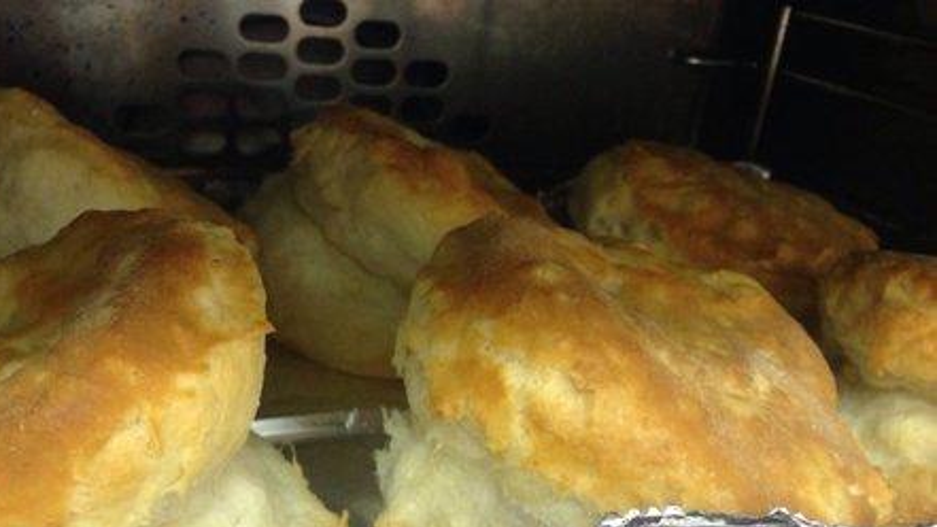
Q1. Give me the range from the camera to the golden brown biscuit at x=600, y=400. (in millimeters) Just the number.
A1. 279

